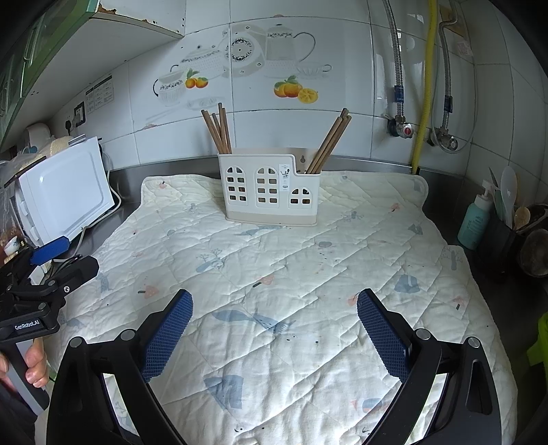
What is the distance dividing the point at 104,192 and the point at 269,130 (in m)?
0.53

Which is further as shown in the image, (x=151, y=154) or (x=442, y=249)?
(x=151, y=154)

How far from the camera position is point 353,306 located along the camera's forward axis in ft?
0.81

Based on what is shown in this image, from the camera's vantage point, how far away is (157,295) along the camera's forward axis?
265 mm

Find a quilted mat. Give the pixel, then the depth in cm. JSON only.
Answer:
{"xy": [274, 274], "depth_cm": 30.5}

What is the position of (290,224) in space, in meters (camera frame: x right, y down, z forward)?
(0.033, -0.016, 0.417)

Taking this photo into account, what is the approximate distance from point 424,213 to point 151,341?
60.8 cm

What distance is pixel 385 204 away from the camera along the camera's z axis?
0.46 meters

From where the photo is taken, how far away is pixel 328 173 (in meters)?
0.46

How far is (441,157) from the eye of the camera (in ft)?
1.30

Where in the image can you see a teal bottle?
[476, 219]

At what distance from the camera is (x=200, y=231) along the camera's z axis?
406 millimetres

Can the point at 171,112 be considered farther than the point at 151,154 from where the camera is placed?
No

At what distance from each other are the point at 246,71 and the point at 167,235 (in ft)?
1.34

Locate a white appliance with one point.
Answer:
(65, 195)

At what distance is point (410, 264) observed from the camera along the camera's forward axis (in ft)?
0.98

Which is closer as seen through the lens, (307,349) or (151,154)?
(307,349)

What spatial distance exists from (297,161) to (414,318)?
34.6cm

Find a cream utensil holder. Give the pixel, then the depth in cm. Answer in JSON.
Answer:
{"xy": [270, 186], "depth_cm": 38.0}

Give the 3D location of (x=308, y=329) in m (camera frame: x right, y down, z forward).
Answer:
(0.041, 0.112, 0.224)

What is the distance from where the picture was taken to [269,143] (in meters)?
0.47
